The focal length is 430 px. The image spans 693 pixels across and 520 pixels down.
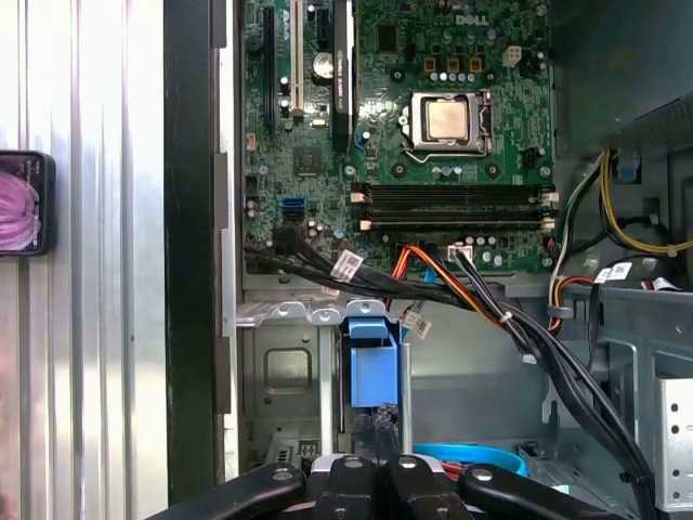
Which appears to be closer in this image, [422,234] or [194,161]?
[194,161]

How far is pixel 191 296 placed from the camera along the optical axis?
16.9 cm

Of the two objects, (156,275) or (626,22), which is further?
(156,275)

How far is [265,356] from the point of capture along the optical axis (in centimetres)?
34.1

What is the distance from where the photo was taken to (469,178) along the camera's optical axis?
0.338 meters

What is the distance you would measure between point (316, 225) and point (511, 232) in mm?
155

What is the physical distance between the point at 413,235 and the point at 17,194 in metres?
0.302

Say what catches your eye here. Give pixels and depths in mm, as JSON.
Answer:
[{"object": "disk", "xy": [368, 363], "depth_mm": 192}]

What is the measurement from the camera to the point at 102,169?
1.106 ft

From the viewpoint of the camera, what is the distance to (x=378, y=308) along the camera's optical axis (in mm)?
190

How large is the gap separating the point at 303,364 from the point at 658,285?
10.22 inches

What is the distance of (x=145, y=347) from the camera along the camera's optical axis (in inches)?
13.39

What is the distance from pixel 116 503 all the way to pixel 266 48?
0.378 meters

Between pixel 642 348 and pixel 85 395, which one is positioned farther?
pixel 85 395

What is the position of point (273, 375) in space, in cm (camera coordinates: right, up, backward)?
(-5.8, -8.8, -34.1)

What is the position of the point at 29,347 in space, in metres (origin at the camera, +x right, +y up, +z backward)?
(-0.249, -0.065, -0.333)

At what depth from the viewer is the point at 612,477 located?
283 millimetres

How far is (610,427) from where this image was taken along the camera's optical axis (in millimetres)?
232
